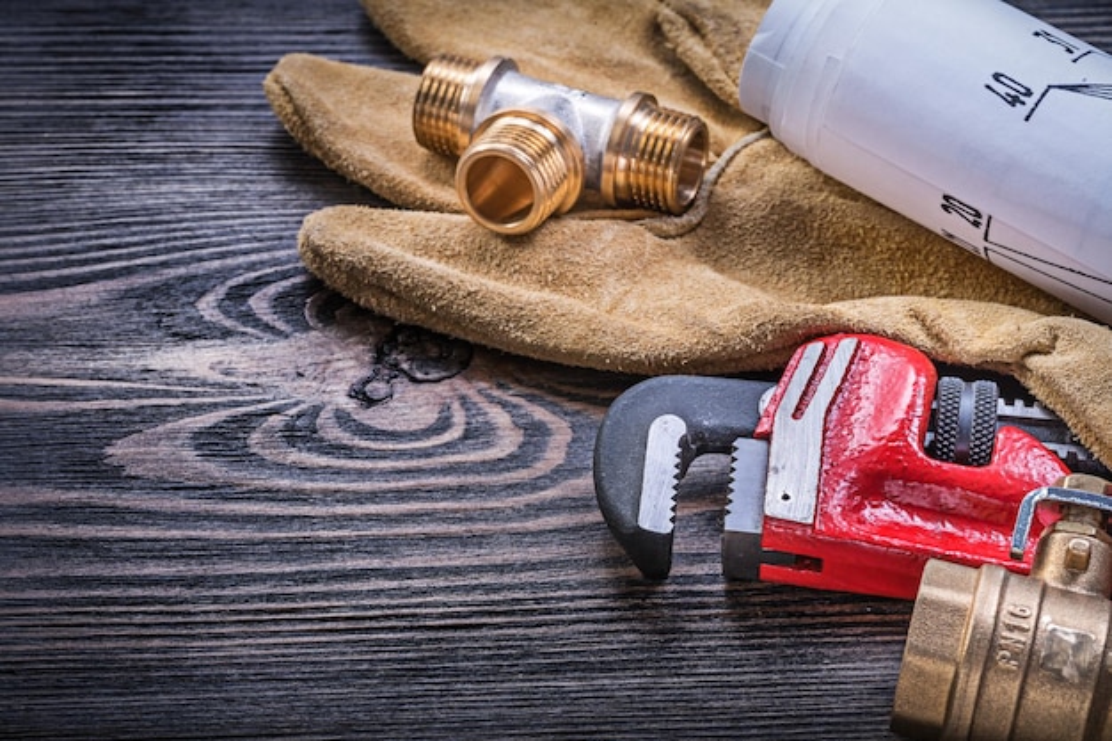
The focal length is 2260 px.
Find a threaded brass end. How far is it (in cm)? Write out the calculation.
Pixel: (519, 171)
Edge pixels: (466, 208), (572, 137)
Size in pixels = √((572 - 466)² + (208 - 137)²) = 128 px
Real size ≈ 2.4 cm
Distance = focal length · real size / size in pixels = 2260 · 2.4 / 128 = 42.4 cm
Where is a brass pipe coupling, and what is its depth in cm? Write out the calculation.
Pixel: (553, 143)
Edge pixels: (414, 118), (702, 171)
Size in pixels = √((702 - 414)² + (171 - 118)²) = 293 px
Real size ≈ 5.5 cm
Distance = focal length · real size / size in pixels = 2260 · 5.5 / 293 = 42.4 cm
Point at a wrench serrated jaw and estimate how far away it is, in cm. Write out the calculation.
Pixel: (745, 510)
Edge pixels: (739, 580), (752, 438)
Size in pixels = √((752 - 739)² + (580 - 438)²) = 143 px
Real size ≈ 2.3 cm
Distance = focal length · real size / size in pixels = 2260 · 2.3 / 143 = 36.3 cm
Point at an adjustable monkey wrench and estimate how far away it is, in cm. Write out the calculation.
Pixel: (835, 466)
Edge pixels: (597, 466), (1098, 466)
Size in pixels = 1098 - 597 = 501 px
Real size ≈ 8.2 cm
Distance = focal length · real size / size in pixels = 2260 · 8.2 / 501 = 37.0 cm
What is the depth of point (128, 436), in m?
0.400
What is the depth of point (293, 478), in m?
0.391
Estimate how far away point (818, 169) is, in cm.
42.2
